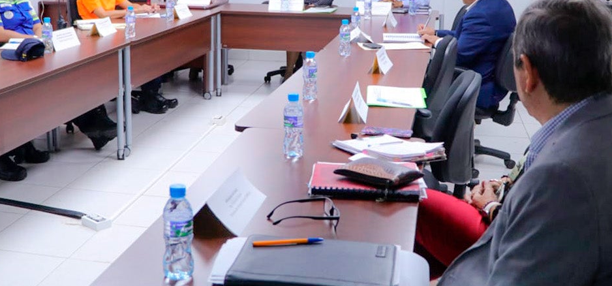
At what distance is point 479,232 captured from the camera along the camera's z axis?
2.38 meters

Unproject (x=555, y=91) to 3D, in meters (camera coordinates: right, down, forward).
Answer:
(0.49, -0.10, 1.59)

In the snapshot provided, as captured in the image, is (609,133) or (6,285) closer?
(609,133)

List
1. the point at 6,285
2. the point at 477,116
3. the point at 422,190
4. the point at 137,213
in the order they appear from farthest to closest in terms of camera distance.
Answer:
the point at 477,116
the point at 137,213
the point at 6,285
the point at 422,190

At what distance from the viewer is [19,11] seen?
199 inches

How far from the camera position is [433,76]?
13.8 ft

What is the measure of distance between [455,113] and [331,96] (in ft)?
2.07

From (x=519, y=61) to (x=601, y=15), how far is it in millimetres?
176

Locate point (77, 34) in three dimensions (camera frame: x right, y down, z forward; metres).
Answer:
(-1.49, -0.70, 5.07)

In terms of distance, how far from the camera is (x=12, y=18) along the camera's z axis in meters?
5.00

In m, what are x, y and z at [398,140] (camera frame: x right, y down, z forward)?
(0.31, -0.01, 2.72)

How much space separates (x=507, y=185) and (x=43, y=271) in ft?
6.30

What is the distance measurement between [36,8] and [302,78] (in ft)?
13.9

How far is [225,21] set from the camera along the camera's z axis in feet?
22.4

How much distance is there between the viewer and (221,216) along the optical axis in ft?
6.03

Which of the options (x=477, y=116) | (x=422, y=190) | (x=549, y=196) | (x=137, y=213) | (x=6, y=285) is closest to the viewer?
(x=549, y=196)

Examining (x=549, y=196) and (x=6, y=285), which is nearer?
(x=549, y=196)

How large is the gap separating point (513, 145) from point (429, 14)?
175 cm

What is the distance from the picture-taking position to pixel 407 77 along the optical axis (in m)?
3.96

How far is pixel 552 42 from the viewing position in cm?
155

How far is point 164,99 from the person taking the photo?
620 centimetres

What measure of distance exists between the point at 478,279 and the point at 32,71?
2777 millimetres

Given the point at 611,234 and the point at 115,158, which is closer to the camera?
the point at 611,234
